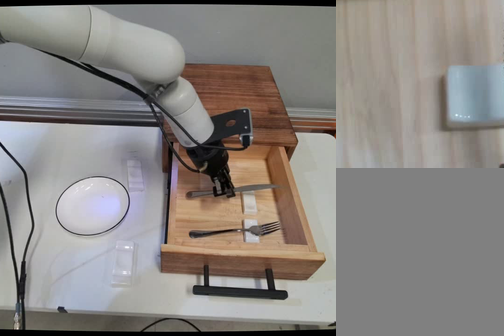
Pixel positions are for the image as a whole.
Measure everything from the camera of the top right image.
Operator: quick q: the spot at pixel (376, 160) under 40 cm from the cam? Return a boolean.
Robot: true
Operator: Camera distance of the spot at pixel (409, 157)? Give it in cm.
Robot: 24.7
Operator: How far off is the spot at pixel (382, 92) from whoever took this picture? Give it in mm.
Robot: 260
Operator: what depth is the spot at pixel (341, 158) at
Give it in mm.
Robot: 251
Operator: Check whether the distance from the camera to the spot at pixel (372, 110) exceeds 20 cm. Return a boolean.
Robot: true
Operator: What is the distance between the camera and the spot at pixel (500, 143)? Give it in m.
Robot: 0.243
